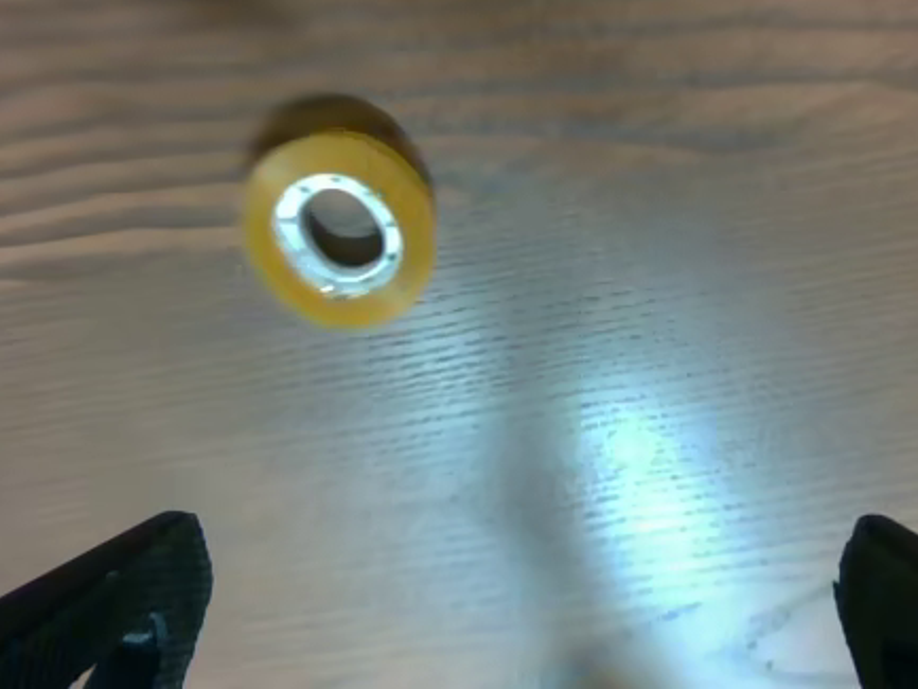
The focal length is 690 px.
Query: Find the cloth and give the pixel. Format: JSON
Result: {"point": null}
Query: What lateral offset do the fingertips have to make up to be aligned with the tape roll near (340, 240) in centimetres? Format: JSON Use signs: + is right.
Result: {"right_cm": -5.4}
